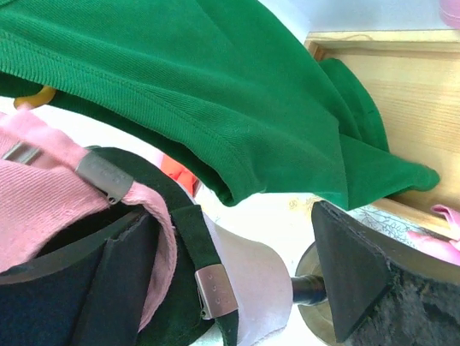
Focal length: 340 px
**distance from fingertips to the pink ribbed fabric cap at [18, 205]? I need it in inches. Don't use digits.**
three inches

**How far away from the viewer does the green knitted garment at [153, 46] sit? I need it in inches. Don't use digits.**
nine inches

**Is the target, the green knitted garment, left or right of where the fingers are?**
left

